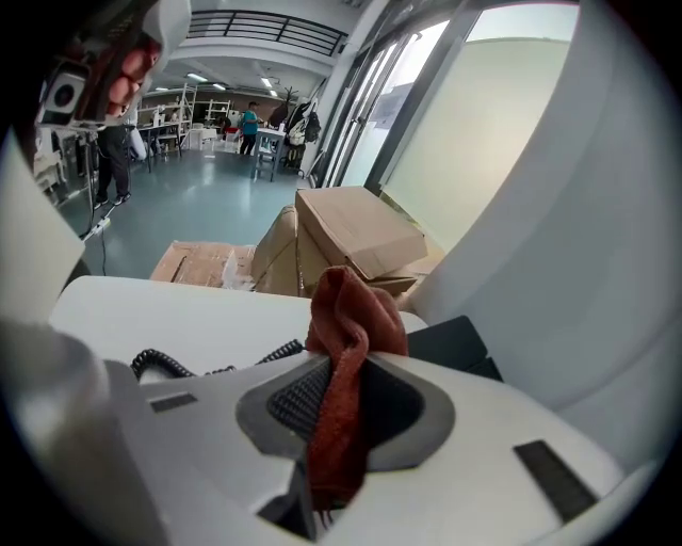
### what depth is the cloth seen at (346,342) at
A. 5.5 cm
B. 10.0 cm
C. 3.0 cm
B

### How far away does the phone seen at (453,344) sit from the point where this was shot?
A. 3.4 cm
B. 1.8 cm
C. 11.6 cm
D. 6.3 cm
C

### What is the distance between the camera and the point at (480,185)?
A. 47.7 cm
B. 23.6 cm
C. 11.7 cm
A

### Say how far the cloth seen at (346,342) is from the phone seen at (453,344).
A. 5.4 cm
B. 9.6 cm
B

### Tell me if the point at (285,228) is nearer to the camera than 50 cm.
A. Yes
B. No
A

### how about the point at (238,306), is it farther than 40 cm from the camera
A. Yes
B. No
B

